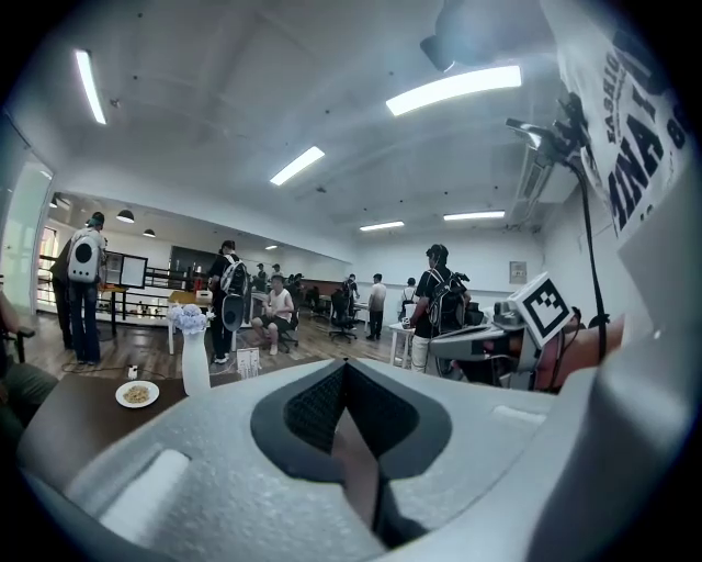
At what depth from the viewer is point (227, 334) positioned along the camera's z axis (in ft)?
6.144

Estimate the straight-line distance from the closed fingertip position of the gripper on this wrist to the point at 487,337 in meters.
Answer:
0.173

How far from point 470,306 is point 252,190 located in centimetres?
495.8

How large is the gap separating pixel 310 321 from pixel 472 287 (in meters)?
4.721

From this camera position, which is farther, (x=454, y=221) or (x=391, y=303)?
(x=391, y=303)

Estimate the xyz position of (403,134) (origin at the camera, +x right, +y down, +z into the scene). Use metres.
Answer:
(0.822, -2.172, 1.959)

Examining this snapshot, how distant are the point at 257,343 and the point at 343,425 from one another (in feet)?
9.461

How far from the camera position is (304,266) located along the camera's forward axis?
226.04 inches

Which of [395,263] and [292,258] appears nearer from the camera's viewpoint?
[395,263]

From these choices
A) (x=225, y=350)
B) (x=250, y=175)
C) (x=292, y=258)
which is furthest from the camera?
(x=292, y=258)

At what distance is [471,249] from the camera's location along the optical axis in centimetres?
369.4

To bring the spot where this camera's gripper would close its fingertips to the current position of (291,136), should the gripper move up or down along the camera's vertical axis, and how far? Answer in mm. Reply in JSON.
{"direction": "up", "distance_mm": 2489}

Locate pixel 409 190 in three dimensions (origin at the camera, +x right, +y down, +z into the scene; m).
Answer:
(1.315, -1.903, 3.197)

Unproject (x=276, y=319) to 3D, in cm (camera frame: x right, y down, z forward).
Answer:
(-112.9, 64.7, 247.9)

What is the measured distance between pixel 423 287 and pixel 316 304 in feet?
14.334

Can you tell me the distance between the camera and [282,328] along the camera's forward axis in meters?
2.526

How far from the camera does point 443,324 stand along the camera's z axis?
1298 millimetres

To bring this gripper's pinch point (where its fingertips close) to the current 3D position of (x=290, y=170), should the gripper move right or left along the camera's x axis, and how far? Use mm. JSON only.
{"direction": "left", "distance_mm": 861}

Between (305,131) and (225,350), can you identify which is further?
(305,131)

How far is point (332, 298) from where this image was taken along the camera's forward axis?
3.681 meters

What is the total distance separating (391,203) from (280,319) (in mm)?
3526

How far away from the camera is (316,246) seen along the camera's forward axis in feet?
15.232

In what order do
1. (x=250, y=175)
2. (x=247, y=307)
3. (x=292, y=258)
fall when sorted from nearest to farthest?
(x=250, y=175), (x=247, y=307), (x=292, y=258)

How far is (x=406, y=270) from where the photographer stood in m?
4.672

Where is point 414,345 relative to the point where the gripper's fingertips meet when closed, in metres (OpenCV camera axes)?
(0.603, 0.561, 1.316)

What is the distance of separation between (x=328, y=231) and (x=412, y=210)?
8.210 ft

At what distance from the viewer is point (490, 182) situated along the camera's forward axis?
2.307m
